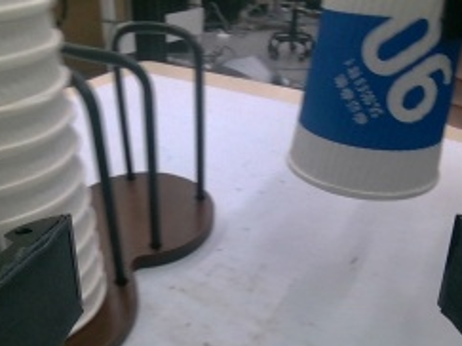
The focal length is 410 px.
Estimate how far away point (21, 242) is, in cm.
8.4
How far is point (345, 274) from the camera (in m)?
0.274
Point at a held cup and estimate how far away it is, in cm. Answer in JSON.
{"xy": [375, 94], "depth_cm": 17.9}
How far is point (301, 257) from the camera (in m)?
0.287
